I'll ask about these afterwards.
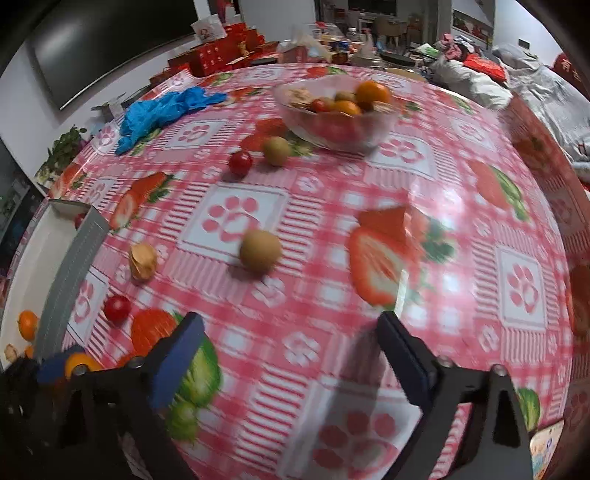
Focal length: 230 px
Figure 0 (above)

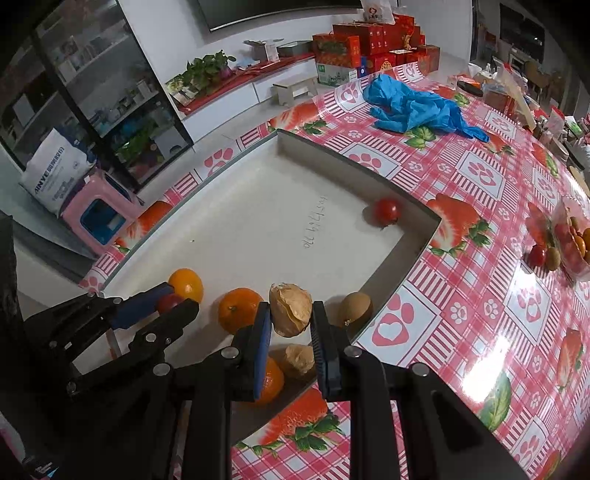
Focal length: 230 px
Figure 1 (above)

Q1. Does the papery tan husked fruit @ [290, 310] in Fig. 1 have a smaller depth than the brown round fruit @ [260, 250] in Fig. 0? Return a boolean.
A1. True

